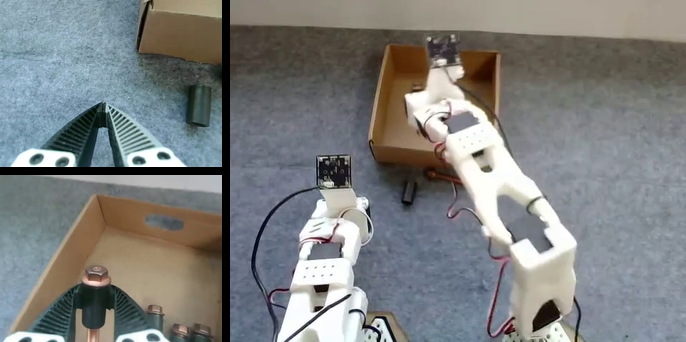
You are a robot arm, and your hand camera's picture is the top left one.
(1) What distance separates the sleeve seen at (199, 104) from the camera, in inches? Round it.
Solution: It's roughly 5 inches from the lens.
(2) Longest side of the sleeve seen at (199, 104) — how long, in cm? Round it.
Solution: 3 centimeters, roughly.
